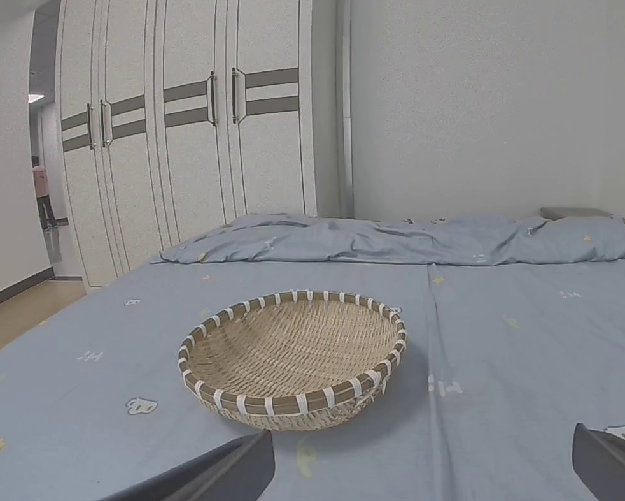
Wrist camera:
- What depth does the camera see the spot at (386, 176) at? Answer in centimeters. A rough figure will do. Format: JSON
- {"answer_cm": 186}
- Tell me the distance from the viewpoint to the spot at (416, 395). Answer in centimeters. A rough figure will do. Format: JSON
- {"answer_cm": 37}
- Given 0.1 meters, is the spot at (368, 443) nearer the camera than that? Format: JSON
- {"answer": false}
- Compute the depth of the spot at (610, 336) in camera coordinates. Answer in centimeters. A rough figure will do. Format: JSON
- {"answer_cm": 39}
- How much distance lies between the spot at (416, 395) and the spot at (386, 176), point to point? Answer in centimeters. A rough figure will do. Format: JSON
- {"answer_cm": 163}
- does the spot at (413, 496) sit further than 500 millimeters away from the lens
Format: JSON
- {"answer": false}
